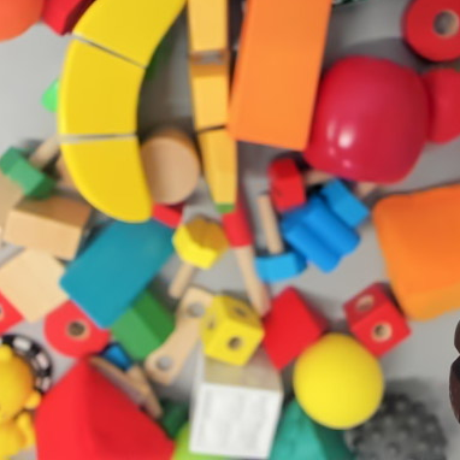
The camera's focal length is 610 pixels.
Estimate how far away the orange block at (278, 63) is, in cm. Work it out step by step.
Real size ≈ 4.6 cm
Edge pixels: (238, 56), (319, 70)
Size in pixels = sqrt((319 - 238)^2 + (70 - 56)^2) = 82 px
Depth = focal length * real size / size in pixels = 610 * 4.6 / 82 = 34.2 cm
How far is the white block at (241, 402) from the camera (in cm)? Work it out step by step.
Real size ≈ 6.0 cm
Edge pixels: (193, 399), (281, 406)
Size in pixels = sqrt((281 - 193)^2 + (406 - 399)^2) = 88 px
Depth = focal length * real size / size in pixels = 610 * 6.0 / 88 = 41.6 cm
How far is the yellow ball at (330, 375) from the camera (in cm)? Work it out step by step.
Real size ≈ 6.3 cm
Edge pixels: (305, 350), (371, 415)
Size in pixels = sqrt((371 - 305)^2 + (415 - 350)^2) = 93 px
Depth = focal length * real size / size in pixels = 610 * 6.3 / 93 = 41.3 cm
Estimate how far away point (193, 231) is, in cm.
41.1
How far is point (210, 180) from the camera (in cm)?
37.6
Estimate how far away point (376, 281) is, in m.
0.450
